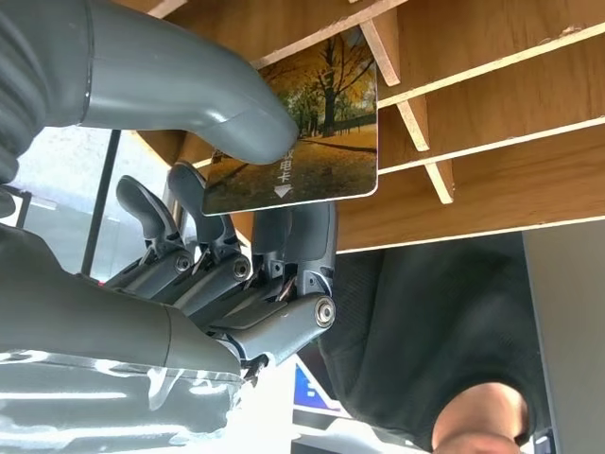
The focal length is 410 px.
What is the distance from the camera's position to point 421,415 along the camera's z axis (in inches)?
22.01

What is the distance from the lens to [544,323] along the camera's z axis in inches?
6.35

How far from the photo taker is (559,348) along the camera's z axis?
0.156 meters

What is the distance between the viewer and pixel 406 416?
1.861 feet

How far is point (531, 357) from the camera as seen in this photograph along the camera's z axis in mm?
545
